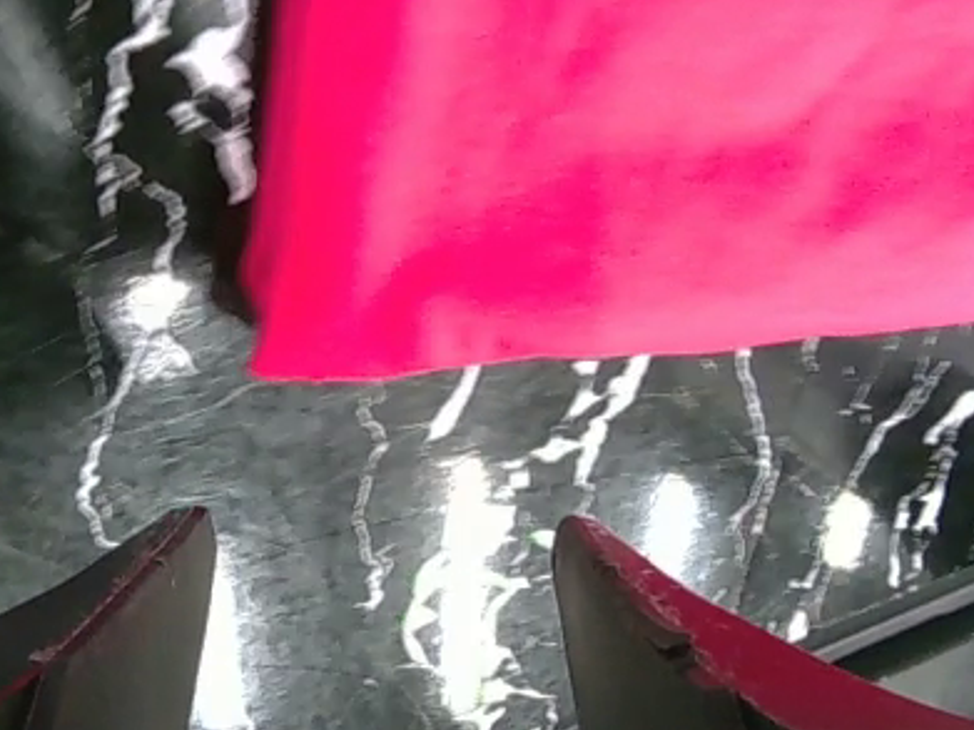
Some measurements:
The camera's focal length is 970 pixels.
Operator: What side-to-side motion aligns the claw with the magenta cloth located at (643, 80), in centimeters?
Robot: Right: 4.3 cm
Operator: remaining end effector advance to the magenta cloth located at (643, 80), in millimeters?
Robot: Around 64 mm
